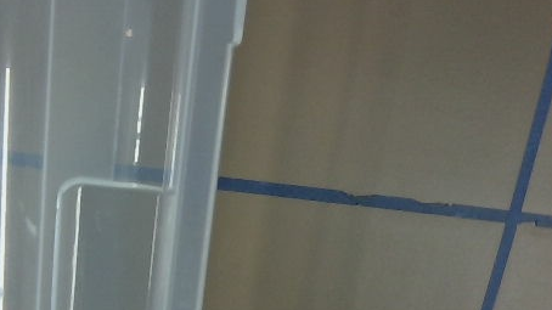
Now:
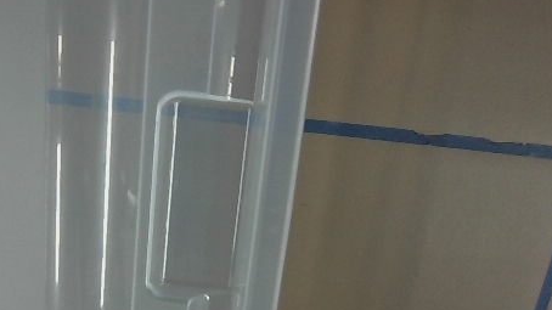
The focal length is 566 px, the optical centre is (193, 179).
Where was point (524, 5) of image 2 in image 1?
[445, 72]
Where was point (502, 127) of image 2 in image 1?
[428, 188]
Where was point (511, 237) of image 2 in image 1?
[439, 296]
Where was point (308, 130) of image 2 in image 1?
[239, 190]
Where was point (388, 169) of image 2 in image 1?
[319, 229]
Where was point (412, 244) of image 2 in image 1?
[344, 303]
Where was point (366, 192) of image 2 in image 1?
[298, 252]
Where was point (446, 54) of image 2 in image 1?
[373, 117]
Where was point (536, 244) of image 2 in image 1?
[464, 303]
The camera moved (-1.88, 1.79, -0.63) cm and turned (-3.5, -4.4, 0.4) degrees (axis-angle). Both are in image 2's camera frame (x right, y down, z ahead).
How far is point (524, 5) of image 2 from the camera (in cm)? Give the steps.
Match in image 1: (445, 72)
Lens distortion: small
With the camera's turn undone = (445, 72) rotated by (3.5, 4.4, -0.4) degrees = (502, 29)
Parallax in y = 29 - 5 = 24 px
Pixels from centre = 29 - 179 = -150 px
Depth = (focal length * move down - pixels from centre * move ahead) / parallax = (566 * 1.79 - (-150) * (-0.63)) / 24 = (1013.14 - 94.5) / 24 = 918.64 / 24 = 38.3 cm
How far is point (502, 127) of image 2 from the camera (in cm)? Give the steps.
Match in image 1: (428, 188)
Lens distortion: small
With the camera's turn undone = (428, 188) rotated by (3.5, 4.4, -0.4) degrees = (481, 151)
Parallax in y = 151 - 127 = 24 px
Pixels from centre = 151 - 179 = -28 px
Depth = (focal length * move down - pixels from centre * move ahead) / parallax = (566 * 1.79 - (-28) * (-0.63)) / 24 = (1013.14 - 17.64) / 24 = 995.5 / 24 = 41.5 cm
